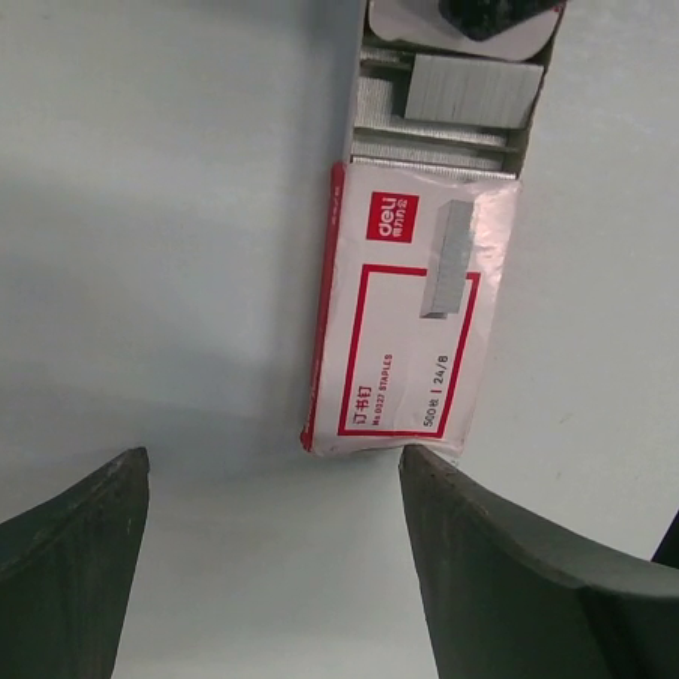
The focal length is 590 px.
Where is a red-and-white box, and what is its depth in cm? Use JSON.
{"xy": [415, 239], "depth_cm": 12.1}
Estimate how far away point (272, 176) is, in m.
0.123
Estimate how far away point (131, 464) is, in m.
0.129
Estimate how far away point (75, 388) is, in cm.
13.8
